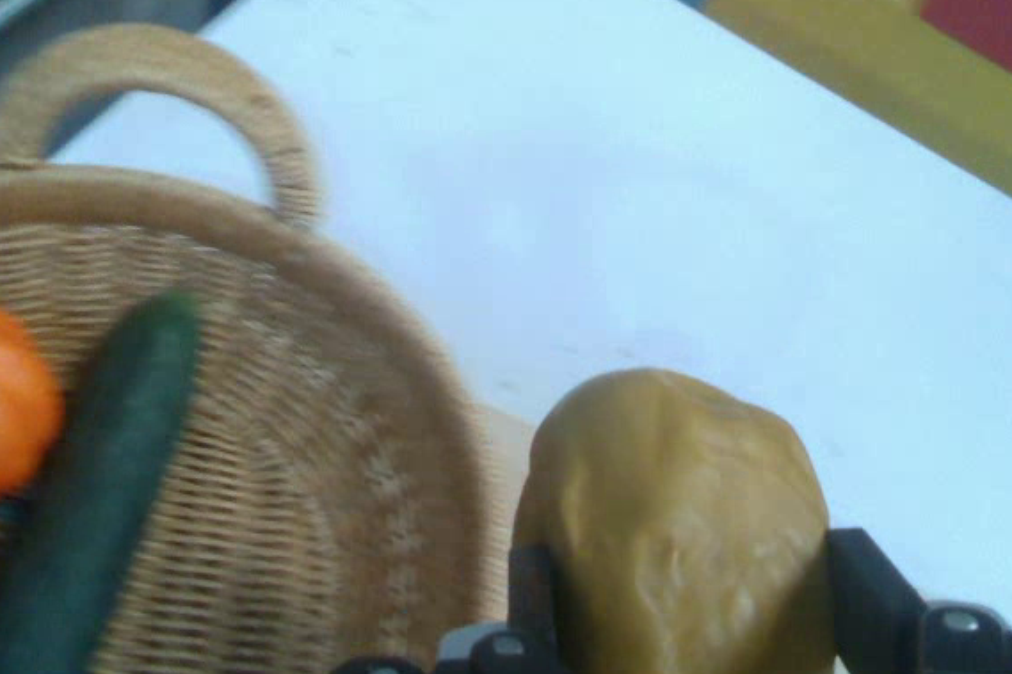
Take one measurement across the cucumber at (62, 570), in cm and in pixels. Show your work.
Physical size ≈ 3.6 cm
Endpoints: (7, 548), (119, 593)
Apparent size = √((119 - 7)² + (593 - 548)²) = 121 px
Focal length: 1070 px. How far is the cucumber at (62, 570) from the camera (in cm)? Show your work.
Depth = focal length · physical size / apparent size = 1070 · 3.6 / 121 = 31.8 cm
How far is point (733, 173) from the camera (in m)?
0.558
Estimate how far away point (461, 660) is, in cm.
14.6
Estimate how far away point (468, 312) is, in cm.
47.8
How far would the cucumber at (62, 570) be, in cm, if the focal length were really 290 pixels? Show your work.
Depth = focal length · physical size / apparent size = 290 · 3.6 / 121 = 8.6 cm
